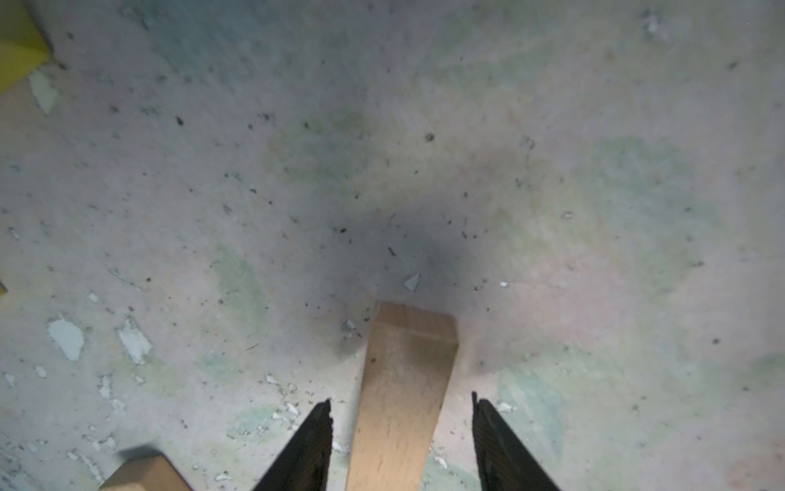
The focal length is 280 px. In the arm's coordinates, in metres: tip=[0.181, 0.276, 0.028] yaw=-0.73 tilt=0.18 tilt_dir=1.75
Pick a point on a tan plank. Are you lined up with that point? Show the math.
Tan plank: pixel (404, 383)
Where the gripper would land: (397, 411)
Error right in the picture: about 0.002 m
Error up in the picture: about 0.013 m
Picture right, in the arm's axes = (cos(yaw), sin(yaw)) = (cos(-0.73), sin(-0.73)) = (0.745, -0.667)
Picture up, in the arm's axes = (-sin(yaw), cos(yaw)) = (0.667, 0.745)
Move = error right * picture right + error up * picture up = 0.002 * (0.745, -0.667) + 0.013 * (0.667, 0.745) = (0.010, 0.008) m
New position = tip + move = (0.181, 0.276) + (0.010, 0.008) = (0.191, 0.284) m
Distance to move = sqrt(0.010^2 + 0.008^2) = 0.013 m
Lined up (within 0.02 m)? 0.013 < 0.02, so yes
